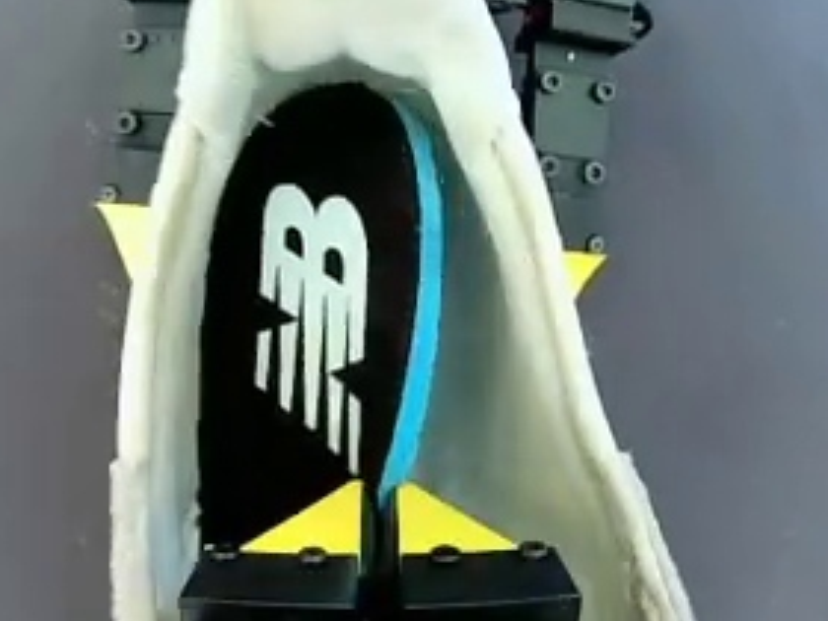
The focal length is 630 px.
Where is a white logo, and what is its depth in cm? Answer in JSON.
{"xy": [311, 246], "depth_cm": 12.5}
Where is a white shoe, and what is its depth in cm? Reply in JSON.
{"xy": [306, 7], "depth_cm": 8.4}
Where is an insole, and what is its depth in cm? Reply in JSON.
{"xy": [317, 347], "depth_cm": 12.3}
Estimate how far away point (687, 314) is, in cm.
19.2
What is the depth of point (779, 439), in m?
0.18
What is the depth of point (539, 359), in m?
0.10
